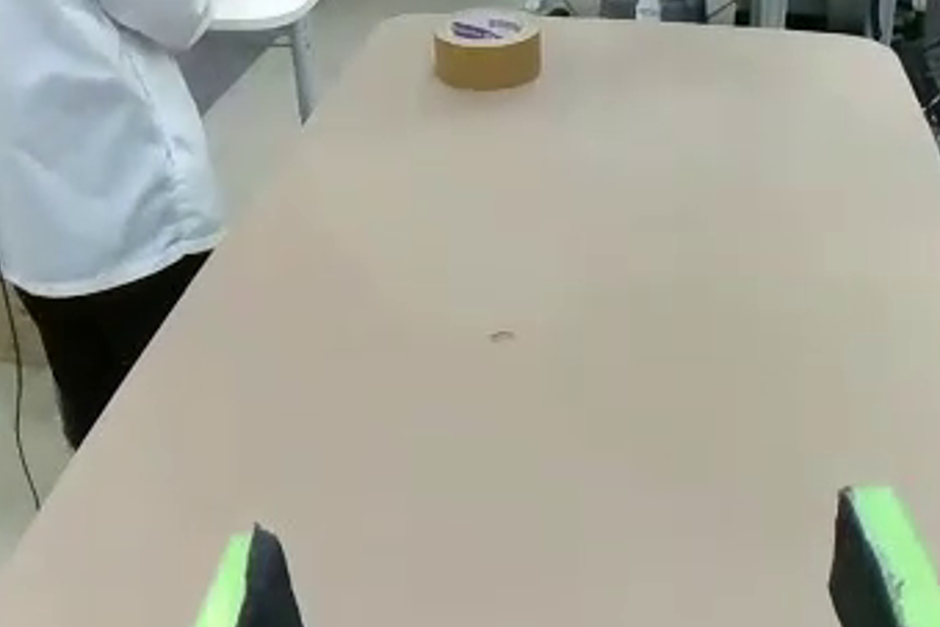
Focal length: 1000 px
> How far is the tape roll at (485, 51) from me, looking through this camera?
0.946 metres
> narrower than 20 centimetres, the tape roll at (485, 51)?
yes
